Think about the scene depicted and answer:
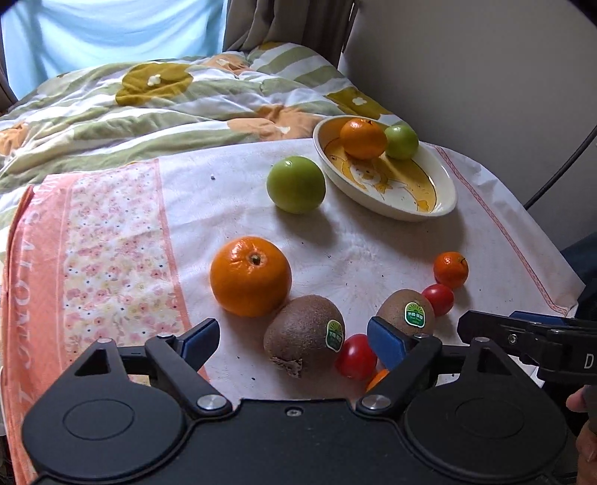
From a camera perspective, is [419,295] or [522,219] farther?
[522,219]

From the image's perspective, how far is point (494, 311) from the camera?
0.263m

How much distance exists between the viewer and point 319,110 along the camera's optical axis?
0.745m

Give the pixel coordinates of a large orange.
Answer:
[250, 276]

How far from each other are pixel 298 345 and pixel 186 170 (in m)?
0.228

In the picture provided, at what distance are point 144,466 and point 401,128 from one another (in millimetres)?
418

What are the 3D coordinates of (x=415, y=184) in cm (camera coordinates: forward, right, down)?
(34.9, 16.8, -10.4)

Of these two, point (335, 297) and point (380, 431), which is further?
point (335, 297)

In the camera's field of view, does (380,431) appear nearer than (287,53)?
Yes

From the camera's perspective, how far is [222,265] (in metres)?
0.182

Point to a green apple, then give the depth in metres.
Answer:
(296, 184), 0.245 metres

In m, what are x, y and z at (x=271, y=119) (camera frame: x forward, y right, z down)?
(0.717, -0.066, -0.394)

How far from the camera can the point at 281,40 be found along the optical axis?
0.956m

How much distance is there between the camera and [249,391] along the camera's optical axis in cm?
17.6

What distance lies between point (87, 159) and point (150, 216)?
512 mm

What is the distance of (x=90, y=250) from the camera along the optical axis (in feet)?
0.672

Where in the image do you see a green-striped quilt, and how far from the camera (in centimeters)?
(149, 111), 61.2 centimeters

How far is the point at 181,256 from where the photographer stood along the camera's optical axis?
0.733 ft

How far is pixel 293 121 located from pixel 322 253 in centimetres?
58.2

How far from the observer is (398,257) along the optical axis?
274 mm
